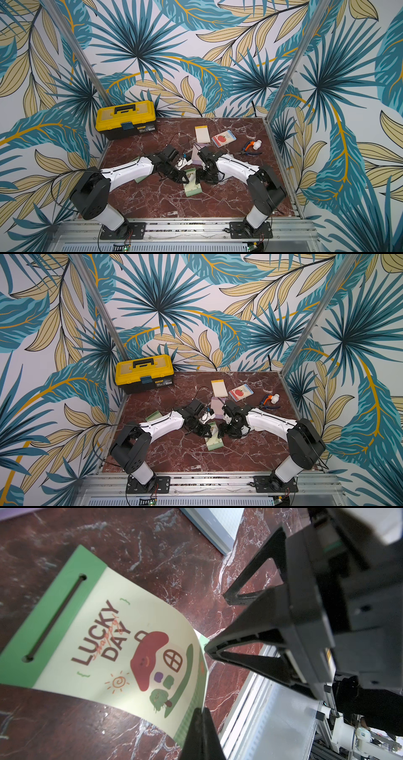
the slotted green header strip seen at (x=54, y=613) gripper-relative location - 9.7 cm to the left, 5.8 cm up, 2.7 cm forward.
